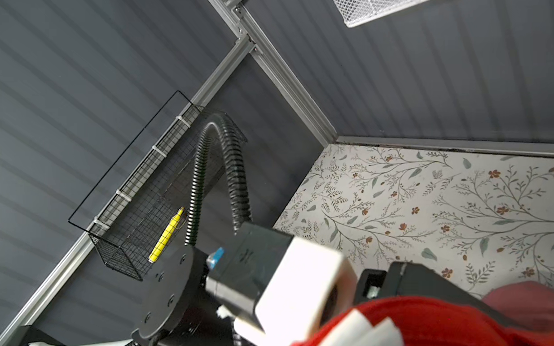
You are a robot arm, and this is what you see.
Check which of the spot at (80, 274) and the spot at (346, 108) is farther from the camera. The spot at (346, 108) is further.
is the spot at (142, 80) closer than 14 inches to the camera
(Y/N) N.
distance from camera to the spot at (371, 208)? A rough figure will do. It's roughly 27 inches from the lens.
